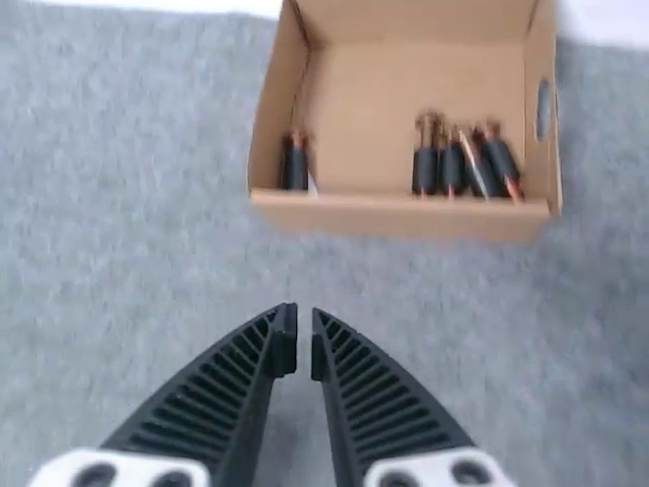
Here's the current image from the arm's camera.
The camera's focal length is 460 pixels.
The camera is separated from the cardboard box at (x=394, y=214) by 30 cm.
A straight line from pixel (x=193, y=277) to the single at (x=293, y=162) would be 12 cm long.
The depth offset of the single at (x=293, y=162) relative to pixel (x=626, y=289) is 6 cm.
